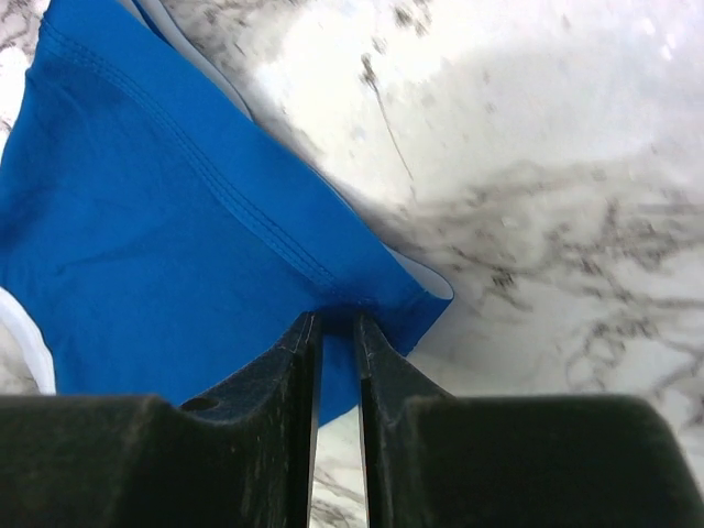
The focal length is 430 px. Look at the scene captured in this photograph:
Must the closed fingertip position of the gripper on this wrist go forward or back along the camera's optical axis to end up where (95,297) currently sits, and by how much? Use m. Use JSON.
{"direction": "forward", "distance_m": 0.062}

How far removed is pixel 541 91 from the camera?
107mm

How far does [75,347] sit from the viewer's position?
0.233 metres

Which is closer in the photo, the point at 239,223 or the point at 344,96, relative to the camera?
the point at 344,96

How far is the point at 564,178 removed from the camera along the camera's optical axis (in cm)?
11.2

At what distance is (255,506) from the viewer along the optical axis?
6.3 centimetres

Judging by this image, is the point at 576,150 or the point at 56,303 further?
the point at 56,303

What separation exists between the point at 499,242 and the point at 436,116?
0.040 m

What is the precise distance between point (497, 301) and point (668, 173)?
54mm

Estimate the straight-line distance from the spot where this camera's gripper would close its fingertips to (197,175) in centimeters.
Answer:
7.4

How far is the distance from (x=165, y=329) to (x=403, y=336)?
0.115 metres

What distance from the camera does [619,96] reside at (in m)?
0.101

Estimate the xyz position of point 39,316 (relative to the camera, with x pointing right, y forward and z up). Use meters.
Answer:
(-0.177, 0.238, -0.027)

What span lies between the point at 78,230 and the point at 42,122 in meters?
0.048

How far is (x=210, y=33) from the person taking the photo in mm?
139

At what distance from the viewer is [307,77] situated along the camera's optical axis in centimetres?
13.1

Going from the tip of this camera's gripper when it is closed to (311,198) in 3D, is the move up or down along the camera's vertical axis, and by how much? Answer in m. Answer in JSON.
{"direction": "up", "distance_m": 0.042}

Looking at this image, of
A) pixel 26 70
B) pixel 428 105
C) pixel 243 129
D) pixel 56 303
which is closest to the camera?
pixel 428 105

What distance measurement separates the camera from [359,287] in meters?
0.142

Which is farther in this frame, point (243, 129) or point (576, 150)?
point (243, 129)

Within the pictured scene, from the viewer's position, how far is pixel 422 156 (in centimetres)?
12.5

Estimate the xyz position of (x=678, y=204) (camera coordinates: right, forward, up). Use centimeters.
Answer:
(7.9, 10.4, 1.5)

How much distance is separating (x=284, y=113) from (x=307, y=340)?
7.4 centimetres

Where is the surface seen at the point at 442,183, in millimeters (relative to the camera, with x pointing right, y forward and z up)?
(25, 125, 24)

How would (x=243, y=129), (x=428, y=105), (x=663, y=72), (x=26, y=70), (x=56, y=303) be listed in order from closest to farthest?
1. (x=663, y=72)
2. (x=428, y=105)
3. (x=243, y=129)
4. (x=26, y=70)
5. (x=56, y=303)

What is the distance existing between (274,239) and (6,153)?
14.4cm

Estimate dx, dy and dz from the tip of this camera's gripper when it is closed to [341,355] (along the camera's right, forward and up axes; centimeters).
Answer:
(0.1, 0.7, -1.2)
